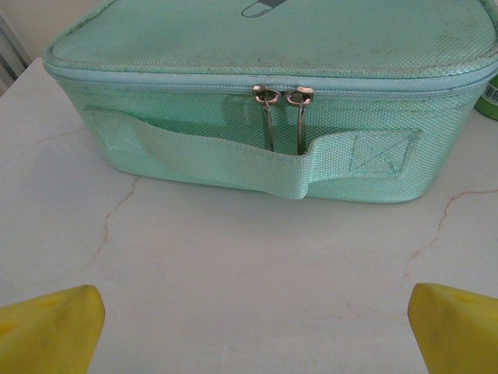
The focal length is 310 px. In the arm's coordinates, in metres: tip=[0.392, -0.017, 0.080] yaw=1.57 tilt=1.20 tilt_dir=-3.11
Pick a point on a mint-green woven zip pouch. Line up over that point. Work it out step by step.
Mint-green woven zip pouch: pixel (272, 117)
Spot straight below the gripper: (268, 358)
Offset right in the picture ≈ 0.010 m
Offset up in the picture ≈ 0.086 m
Picture right, in the arm's axes = (cos(yaw), sin(yaw)) = (cos(1.57), sin(1.57)) = (0.001, 1.000)
Picture up, in the arm's axes = (-sin(yaw), cos(yaw)) = (-1.000, 0.001)
Move = offset right × picture right + offset up × picture up = 0.010 × (0.001, 1.000) + 0.086 × (-1.000, 0.001) = (-0.086, 0.010) m
New position = tip + move = (0.392, -0.017) + (-0.086, 0.010) = (0.306, -0.007) m
Length of the move = √((-0.086)² + 0.010²) = 0.087 m
Lined up before moving (within 0.02 m)? 0.087 ≥ 0.02, so no
